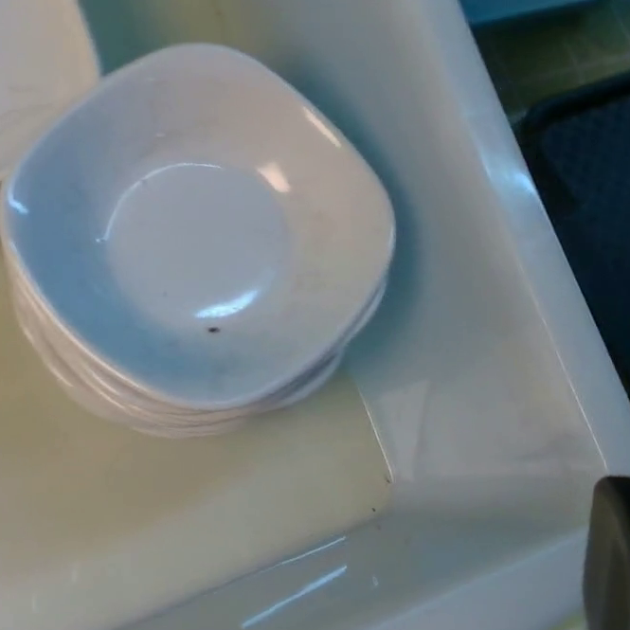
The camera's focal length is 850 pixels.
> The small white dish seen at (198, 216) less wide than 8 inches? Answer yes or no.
Yes.
